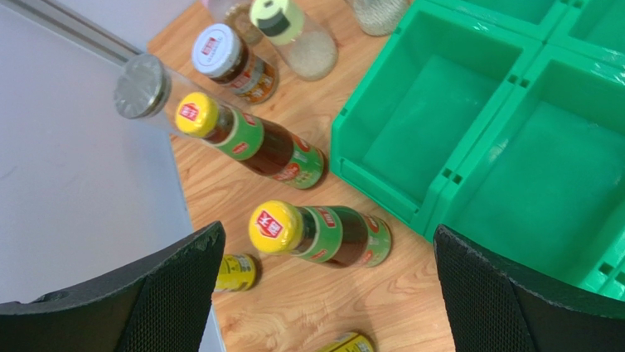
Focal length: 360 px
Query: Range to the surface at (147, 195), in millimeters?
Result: About 519 mm from the camera.
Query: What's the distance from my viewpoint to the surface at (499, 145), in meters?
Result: Roughly 0.294 m from the viewpoint.
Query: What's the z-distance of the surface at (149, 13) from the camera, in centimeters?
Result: Somewhere near 60.0 cm.
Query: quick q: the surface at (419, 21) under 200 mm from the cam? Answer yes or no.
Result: No
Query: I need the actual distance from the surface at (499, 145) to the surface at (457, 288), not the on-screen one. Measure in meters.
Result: That's roughly 0.217 m.
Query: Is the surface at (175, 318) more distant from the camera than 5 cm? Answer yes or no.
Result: Yes
